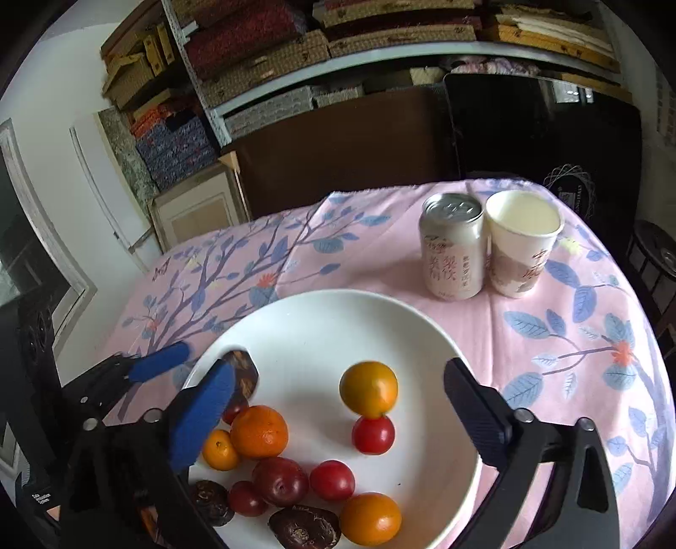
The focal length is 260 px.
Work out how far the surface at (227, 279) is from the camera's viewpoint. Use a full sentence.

The z-distance from the camera to the surface at (227, 279) is 15.2 inches.

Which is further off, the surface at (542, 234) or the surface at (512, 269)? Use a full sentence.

Between the surface at (512, 269) and the surface at (542, 234), the one that lies farther from the camera is the surface at (512, 269).

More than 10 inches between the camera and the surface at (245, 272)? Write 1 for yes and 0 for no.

1

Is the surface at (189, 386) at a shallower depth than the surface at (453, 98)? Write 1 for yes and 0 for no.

1

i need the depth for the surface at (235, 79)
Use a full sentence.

The surface at (235, 79) lies at roughly 27.9 inches from the camera.

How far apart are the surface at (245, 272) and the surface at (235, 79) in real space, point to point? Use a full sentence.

distance from the surface at (245, 272) to the surface at (235, 79) is roughly 35.2 inches

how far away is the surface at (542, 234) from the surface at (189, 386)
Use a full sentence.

The estimated distance from the surface at (542, 234) to the surface at (189, 386) is 13.2 inches.

